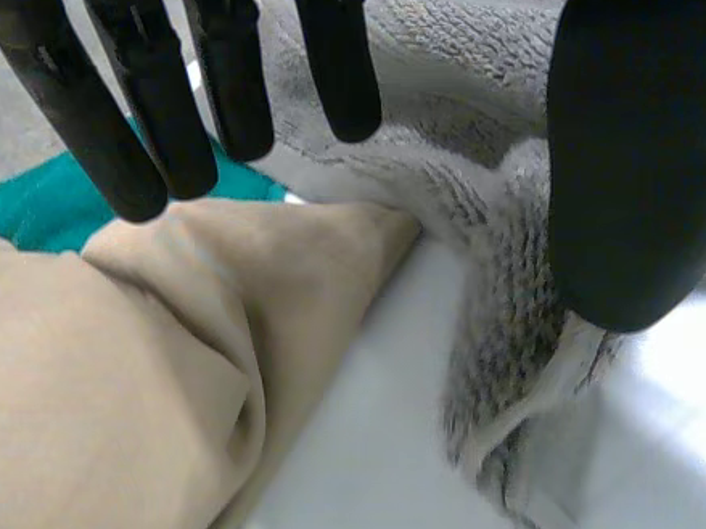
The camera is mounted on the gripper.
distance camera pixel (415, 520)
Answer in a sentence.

The camera is 5.3 inches from pixel (415, 520).

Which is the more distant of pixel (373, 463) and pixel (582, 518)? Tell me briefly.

Pixel (373, 463), by depth.

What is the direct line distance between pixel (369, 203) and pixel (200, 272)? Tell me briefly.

Around 2.3 inches, point to point.

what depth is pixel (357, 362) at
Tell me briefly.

Around 6.7 inches.

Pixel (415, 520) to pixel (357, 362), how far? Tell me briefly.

1.9 inches or so.

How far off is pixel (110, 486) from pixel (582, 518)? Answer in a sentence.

The distance is about 3.9 inches.

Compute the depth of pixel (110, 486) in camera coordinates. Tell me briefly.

5.4 inches or so.

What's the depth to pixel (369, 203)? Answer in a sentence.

It's roughly 8.2 inches from the lens.

